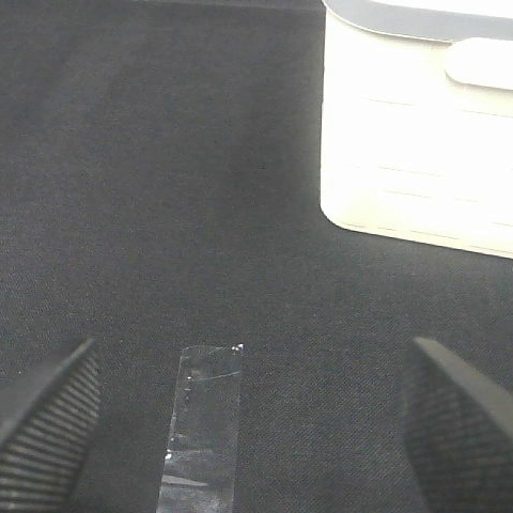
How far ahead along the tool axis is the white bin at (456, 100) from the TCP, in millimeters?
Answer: 221 millimeters
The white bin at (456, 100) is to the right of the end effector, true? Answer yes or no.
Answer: yes
